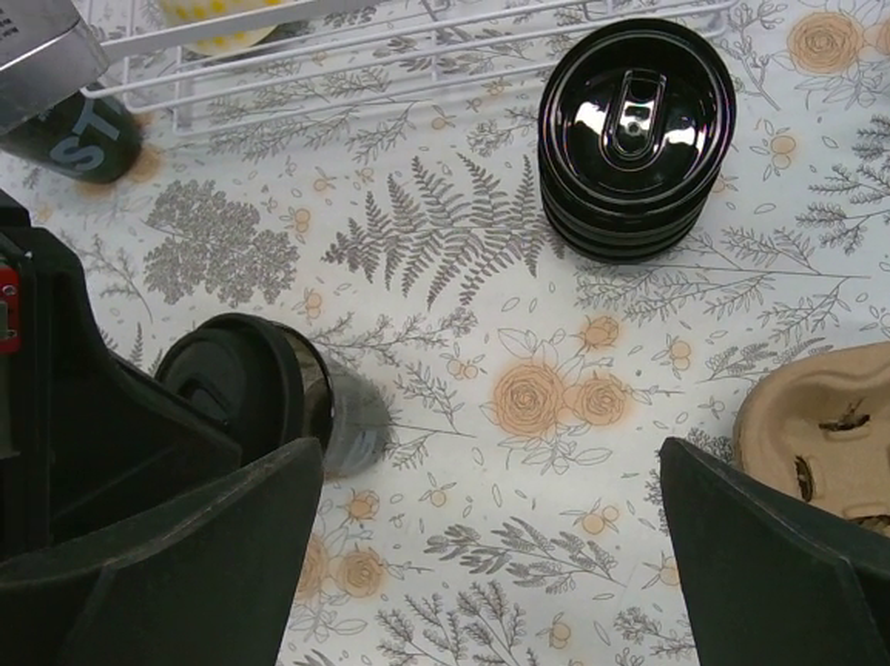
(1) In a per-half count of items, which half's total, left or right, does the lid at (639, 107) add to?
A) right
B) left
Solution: A
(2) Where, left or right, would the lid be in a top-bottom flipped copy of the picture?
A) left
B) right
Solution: B
